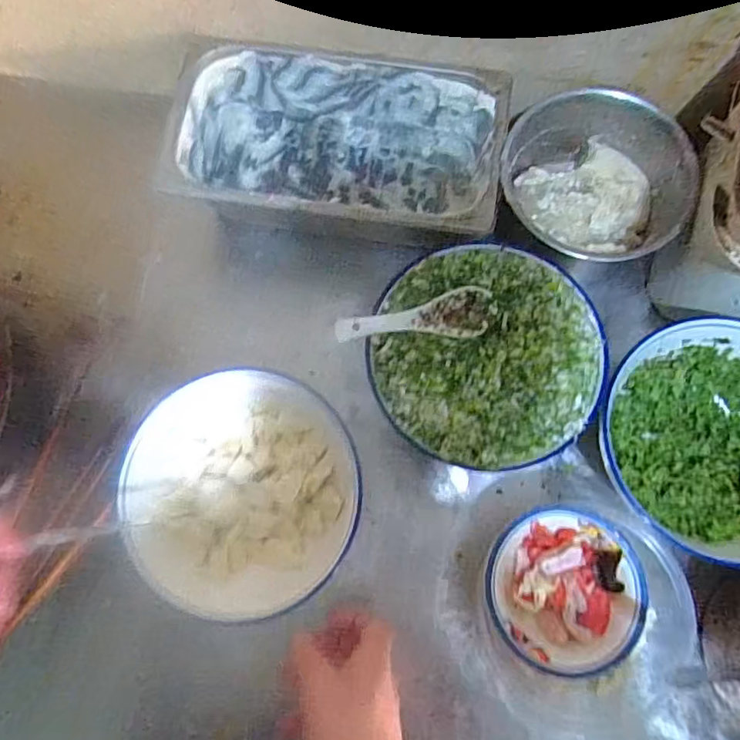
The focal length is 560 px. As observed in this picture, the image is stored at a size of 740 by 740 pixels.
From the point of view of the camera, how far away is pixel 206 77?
22.05 inches

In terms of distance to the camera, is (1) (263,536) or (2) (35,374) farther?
(2) (35,374)

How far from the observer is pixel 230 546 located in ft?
1.565

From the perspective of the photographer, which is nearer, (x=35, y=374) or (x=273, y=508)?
(x=273, y=508)

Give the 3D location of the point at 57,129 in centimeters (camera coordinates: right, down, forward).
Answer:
(-37.5, -28.8, 66.9)

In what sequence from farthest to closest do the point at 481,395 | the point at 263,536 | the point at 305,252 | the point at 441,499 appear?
the point at 305,252
the point at 441,499
the point at 263,536
the point at 481,395

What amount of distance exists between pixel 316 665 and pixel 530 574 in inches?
7.60

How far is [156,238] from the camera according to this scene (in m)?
0.619

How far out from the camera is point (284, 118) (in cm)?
64.0

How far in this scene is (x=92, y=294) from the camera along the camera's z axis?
60.5 centimetres

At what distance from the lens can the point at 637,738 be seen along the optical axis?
48.0 cm

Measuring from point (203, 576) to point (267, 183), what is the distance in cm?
41.4

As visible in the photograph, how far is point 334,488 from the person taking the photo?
0.489 metres

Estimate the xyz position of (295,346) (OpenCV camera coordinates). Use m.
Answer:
(-0.078, -0.025, 0.582)

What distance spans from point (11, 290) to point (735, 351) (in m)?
0.725

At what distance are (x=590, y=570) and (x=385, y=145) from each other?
48.4cm

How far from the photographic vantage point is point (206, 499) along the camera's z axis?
18.56 inches

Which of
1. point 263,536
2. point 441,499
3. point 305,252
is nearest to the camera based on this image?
point 263,536

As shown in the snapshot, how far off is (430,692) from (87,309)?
51.3cm

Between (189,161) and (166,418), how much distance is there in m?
0.261

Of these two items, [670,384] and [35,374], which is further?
[35,374]

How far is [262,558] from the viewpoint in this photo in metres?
0.482

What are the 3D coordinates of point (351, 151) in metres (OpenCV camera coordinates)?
(-0.021, -0.248, 0.633)
